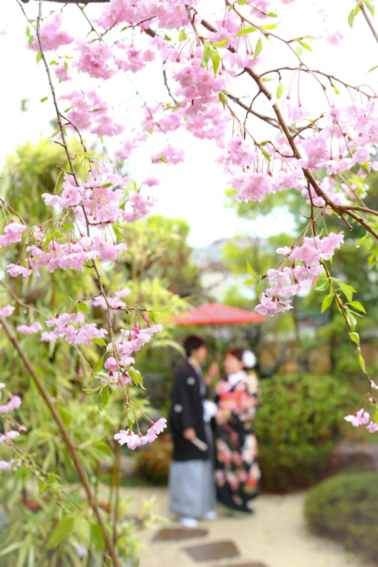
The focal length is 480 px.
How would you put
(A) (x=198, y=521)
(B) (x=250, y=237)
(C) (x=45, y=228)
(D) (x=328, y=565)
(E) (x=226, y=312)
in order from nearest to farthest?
1. (C) (x=45, y=228)
2. (D) (x=328, y=565)
3. (A) (x=198, y=521)
4. (E) (x=226, y=312)
5. (B) (x=250, y=237)

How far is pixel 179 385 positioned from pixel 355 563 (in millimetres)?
1555

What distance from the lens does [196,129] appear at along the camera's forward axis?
4.16 ft

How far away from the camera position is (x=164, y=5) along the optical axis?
77 cm

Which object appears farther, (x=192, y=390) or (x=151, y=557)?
(x=192, y=390)

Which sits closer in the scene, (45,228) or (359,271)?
(45,228)

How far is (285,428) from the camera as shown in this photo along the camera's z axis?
164 inches

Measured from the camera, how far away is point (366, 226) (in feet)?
2.45

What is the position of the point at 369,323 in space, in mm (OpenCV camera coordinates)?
(1870, 413, 4930)

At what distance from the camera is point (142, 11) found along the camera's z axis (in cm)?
84

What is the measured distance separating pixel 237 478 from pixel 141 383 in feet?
10.8

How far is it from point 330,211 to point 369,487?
7.66 feet

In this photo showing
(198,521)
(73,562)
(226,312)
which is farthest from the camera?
(226,312)

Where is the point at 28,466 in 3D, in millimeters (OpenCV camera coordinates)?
(-341, 389, 1012)

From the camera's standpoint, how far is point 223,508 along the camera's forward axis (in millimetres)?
3744

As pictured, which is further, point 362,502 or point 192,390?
point 192,390

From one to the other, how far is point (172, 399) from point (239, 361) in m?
0.64

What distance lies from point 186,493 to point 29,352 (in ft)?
6.74

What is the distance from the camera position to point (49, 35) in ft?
3.27

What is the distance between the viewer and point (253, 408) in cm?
372

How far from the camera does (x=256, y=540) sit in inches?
122

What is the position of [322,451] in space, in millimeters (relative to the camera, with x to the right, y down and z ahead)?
(1132, 1420, 4039)

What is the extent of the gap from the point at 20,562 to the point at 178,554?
1308 millimetres
